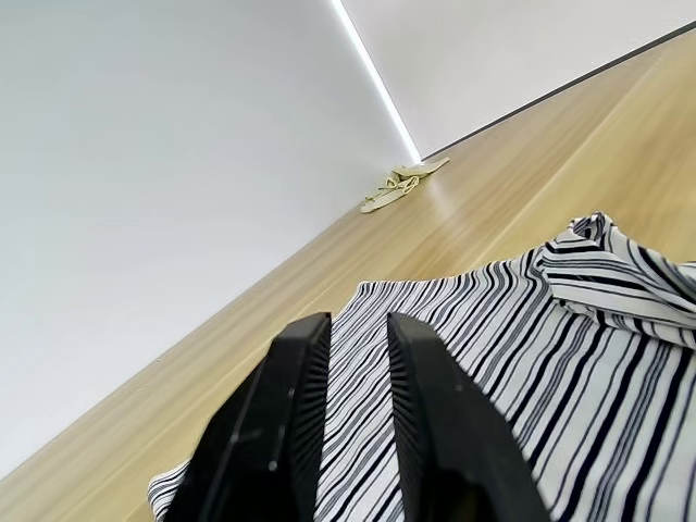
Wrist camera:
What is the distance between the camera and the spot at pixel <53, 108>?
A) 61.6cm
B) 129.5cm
A
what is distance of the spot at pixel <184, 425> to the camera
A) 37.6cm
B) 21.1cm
A
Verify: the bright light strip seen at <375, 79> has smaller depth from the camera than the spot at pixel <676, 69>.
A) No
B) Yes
A
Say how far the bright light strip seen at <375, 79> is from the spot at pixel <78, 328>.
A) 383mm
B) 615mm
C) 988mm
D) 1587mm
C
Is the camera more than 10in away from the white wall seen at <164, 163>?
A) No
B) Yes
B
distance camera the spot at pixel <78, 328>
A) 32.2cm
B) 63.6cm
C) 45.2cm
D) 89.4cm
B
